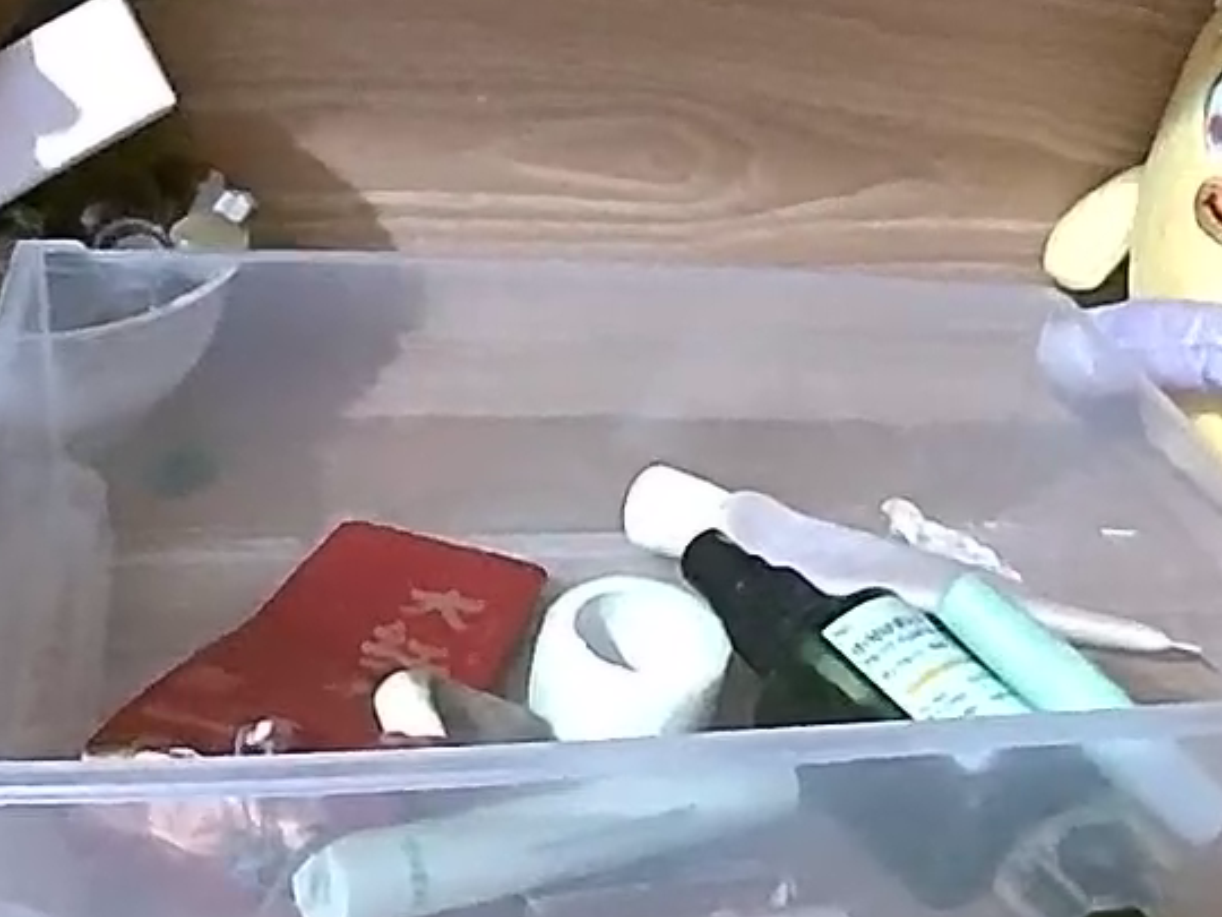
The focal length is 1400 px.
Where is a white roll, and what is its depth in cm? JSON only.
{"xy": [632, 660], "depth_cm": 28.8}
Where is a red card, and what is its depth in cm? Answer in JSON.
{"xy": [381, 598], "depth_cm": 31.3}
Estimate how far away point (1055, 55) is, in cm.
42.1
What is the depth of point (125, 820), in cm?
17.6
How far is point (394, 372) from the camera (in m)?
0.322
